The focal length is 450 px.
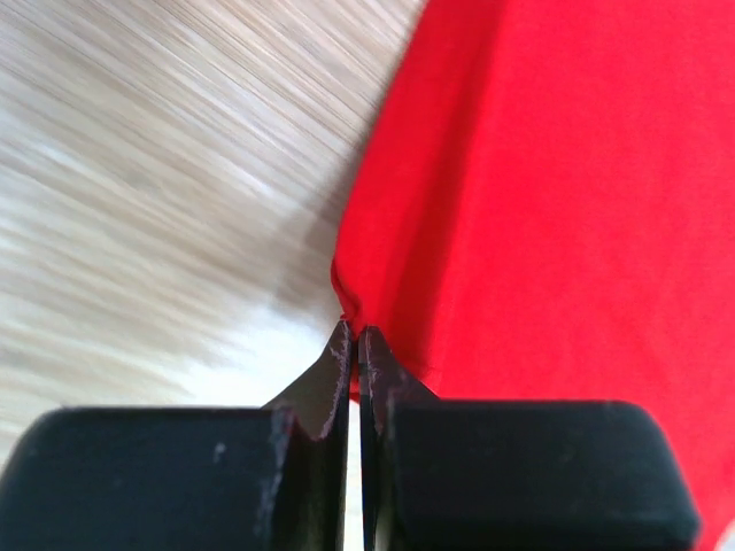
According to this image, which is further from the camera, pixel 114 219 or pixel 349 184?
pixel 349 184

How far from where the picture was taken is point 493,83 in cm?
17.8

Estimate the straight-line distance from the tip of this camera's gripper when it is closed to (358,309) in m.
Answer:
0.03

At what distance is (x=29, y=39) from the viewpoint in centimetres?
12.1

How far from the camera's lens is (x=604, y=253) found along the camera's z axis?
220mm

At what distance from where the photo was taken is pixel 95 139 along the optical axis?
134mm

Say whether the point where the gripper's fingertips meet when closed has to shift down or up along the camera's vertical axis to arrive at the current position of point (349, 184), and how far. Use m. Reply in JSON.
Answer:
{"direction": "up", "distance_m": 0.054}

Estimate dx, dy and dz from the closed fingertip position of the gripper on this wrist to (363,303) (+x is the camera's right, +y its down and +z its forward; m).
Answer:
(0.001, -0.008, 0.031)

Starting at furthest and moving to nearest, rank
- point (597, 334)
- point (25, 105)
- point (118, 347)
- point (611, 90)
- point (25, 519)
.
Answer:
1. point (597, 334)
2. point (611, 90)
3. point (118, 347)
4. point (25, 105)
5. point (25, 519)

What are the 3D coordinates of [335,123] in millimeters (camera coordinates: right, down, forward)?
(-12, -57, 165)

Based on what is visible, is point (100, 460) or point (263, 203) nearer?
point (100, 460)

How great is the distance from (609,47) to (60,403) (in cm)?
25.7

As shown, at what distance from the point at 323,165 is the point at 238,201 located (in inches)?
1.33

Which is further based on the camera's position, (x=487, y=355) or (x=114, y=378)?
(x=487, y=355)

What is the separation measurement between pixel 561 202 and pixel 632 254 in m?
0.06

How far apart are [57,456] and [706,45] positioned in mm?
284

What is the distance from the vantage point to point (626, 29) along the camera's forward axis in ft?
0.64

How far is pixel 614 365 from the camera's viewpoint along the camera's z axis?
238 mm

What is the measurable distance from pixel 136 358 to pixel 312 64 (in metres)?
0.12

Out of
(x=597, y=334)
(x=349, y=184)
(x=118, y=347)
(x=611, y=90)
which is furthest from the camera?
(x=597, y=334)

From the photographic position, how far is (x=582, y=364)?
0.754ft

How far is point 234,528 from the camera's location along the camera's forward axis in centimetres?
2.8

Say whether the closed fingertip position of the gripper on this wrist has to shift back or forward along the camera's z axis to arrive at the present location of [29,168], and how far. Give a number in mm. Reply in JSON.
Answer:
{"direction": "back", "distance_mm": 21}

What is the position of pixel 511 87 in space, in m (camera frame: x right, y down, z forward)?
(0.058, -0.078, 0.183)

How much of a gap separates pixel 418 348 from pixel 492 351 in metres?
0.04

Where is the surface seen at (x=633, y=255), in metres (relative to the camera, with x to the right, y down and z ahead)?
(0.134, -0.011, 0.227)

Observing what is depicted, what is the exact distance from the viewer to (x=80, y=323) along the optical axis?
0.478ft
